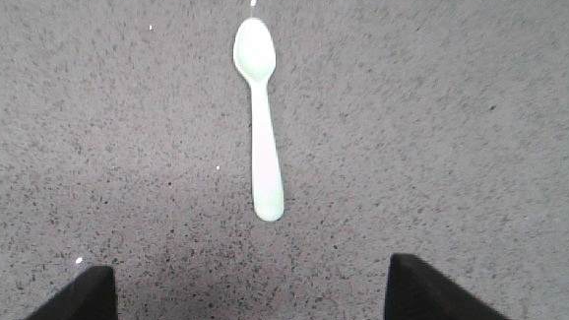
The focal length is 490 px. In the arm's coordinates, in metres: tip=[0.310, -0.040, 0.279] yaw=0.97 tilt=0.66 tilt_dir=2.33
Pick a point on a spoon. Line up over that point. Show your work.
Spoon: at (254, 51)
Going straight down, the gripper lands at: (191, 297)
Gap right in the picture ≈ 0.042 m
Gap up in the picture ≈ 0.180 m
Picture right, in the arm's axes = (cos(yaw), sin(yaw)) = (cos(0.97), sin(0.97)) = (0.565, 0.825)
Picture up, in the arm's axes = (-sin(yaw), cos(yaw)) = (-0.825, 0.565)
Move = gap right * picture right + gap up * picture up = 0.042 * (0.565, 0.825) + 0.180 * (-0.825, 0.565) = (-0.125, 0.136) m
Goal = tip + move = (0.310, -0.040) + (-0.125, 0.136) = (0.185, 0.096) m
Length of the move = sqrt((-0.125)^2 + 0.136^2) = 0.185 m
Lined up before the move (within 0.02 m)? 0.185 >= 0.02, so no
